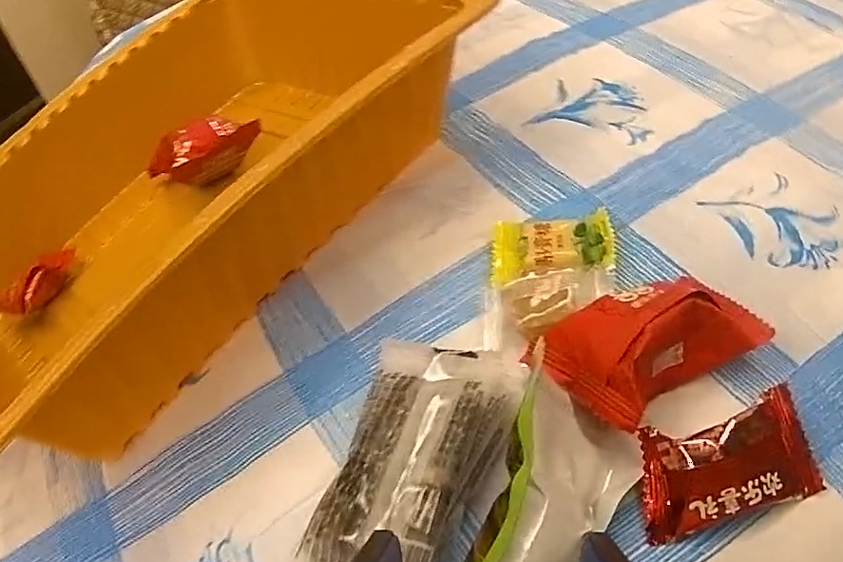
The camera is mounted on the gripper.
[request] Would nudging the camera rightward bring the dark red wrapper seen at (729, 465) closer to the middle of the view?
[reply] Yes.
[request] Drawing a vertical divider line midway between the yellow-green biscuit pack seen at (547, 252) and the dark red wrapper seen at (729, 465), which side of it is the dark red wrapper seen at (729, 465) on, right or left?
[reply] Right.
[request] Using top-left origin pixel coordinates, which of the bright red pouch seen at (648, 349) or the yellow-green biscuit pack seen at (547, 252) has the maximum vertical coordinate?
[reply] The bright red pouch.
